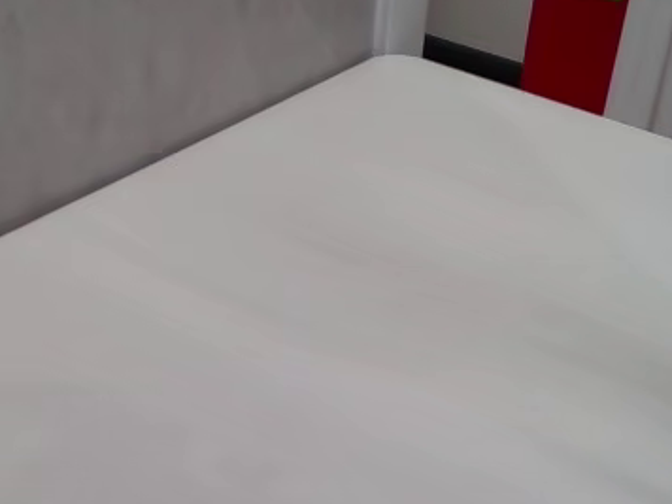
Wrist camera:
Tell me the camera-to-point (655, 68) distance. 1580 millimetres
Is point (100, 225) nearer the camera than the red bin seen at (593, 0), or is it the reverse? point (100, 225)
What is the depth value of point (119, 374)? 485 millimetres
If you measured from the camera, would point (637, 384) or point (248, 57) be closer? point (637, 384)
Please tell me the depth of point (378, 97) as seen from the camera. 757 millimetres
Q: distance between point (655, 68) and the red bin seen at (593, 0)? 216 millimetres
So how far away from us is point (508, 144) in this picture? 715 millimetres
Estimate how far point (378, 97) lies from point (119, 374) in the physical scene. 334 millimetres
